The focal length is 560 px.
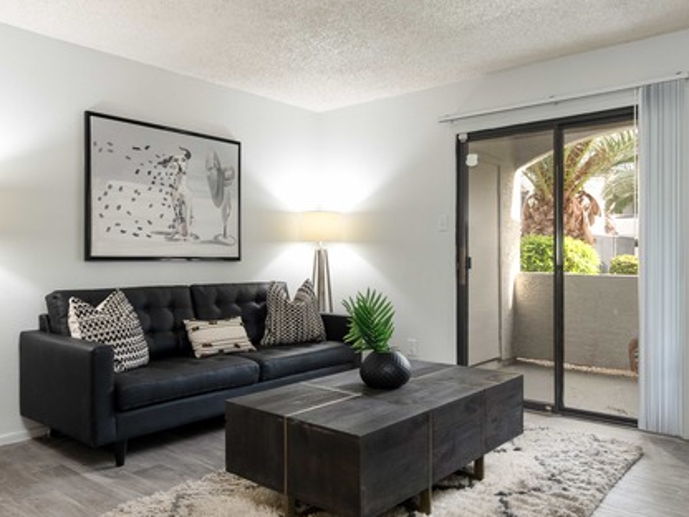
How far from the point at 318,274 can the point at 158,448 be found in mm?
2341

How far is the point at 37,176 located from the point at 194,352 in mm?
1473

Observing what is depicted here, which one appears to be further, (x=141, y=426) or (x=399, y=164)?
(x=399, y=164)

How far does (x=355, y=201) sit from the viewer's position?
204 inches

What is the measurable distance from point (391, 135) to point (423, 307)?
1.54m

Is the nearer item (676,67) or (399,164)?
(676,67)

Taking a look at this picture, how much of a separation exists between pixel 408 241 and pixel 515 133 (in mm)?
1231

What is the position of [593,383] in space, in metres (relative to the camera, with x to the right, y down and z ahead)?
(1.75, 0.88, 3.89)

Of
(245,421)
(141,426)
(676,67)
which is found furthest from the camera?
(676,67)

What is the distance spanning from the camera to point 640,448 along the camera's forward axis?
10.4ft

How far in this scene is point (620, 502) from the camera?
245 centimetres

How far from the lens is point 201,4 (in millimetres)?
3090

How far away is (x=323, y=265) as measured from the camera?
518 cm

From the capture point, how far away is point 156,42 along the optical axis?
11.9ft

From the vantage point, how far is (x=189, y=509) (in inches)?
91.4

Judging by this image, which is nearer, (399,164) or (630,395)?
(630,395)

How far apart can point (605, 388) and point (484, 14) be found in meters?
2.59

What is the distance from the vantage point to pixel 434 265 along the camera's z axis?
463cm

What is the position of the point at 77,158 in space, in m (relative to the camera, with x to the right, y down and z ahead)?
(-1.75, -0.65, 3.64)

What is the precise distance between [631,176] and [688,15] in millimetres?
967

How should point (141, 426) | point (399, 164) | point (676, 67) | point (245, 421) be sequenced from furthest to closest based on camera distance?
point (399, 164) > point (676, 67) > point (141, 426) > point (245, 421)

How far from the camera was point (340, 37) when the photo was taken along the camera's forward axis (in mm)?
3606

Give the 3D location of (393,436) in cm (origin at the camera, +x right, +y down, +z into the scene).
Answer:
(18, 67, 206)
